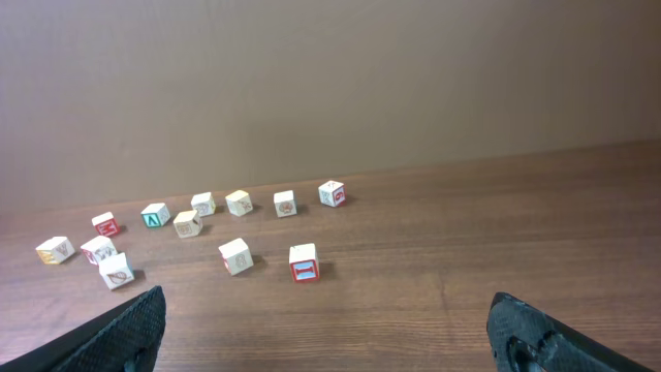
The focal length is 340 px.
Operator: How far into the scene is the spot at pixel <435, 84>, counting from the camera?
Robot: 55.8 centimeters
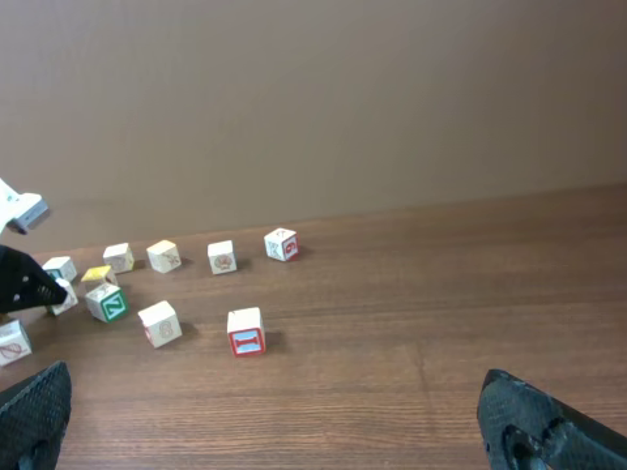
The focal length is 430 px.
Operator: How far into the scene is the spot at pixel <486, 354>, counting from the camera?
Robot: 35.3 centimeters
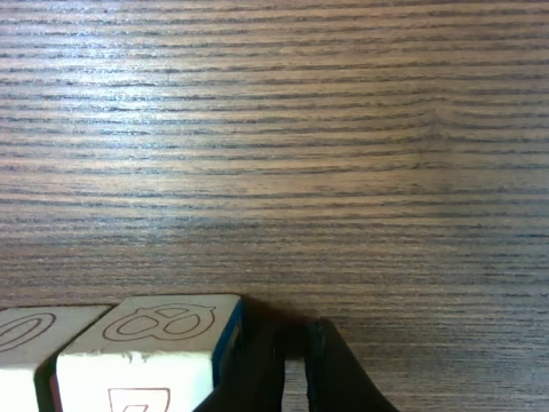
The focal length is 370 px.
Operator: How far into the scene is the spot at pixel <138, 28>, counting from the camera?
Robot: 8.9 centimeters
